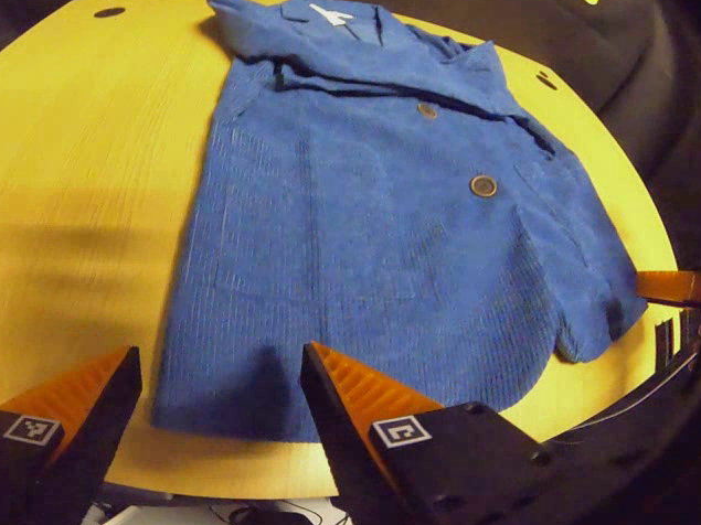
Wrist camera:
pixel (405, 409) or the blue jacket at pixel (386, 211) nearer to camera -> Pixel (405, 409)
